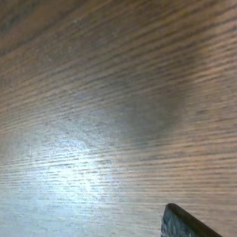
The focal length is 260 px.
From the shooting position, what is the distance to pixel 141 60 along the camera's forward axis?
101mm

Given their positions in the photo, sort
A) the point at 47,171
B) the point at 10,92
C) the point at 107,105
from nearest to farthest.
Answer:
the point at 107,105, the point at 10,92, the point at 47,171

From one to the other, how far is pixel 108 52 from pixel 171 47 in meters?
0.025

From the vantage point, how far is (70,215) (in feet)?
0.586

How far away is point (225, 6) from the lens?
84 mm

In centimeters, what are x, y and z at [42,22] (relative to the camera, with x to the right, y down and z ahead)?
(-3.3, -4.2, 10.9)

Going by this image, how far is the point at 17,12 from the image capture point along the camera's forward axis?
11.0 centimetres

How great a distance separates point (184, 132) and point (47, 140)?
78 millimetres

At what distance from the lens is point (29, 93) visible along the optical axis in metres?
0.133

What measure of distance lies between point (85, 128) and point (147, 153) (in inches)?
1.29

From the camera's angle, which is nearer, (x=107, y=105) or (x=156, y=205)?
(x=107, y=105)

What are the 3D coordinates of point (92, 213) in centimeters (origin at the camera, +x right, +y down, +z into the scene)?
(-1.7, 6.2, 16.6)

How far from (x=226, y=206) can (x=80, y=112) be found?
79 mm

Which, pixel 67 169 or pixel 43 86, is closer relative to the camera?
pixel 43 86

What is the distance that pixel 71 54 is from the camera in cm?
11.1

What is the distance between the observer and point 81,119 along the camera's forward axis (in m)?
0.129

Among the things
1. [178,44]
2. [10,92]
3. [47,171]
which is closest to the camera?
[178,44]

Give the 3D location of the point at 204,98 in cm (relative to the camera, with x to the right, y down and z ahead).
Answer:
(3.1, -0.7, 10.1)

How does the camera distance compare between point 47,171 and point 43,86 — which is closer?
point 43,86

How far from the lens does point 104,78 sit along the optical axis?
0.112m

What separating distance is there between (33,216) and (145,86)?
155 millimetres

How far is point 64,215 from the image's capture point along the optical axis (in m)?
0.182

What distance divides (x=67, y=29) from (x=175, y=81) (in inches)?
1.91
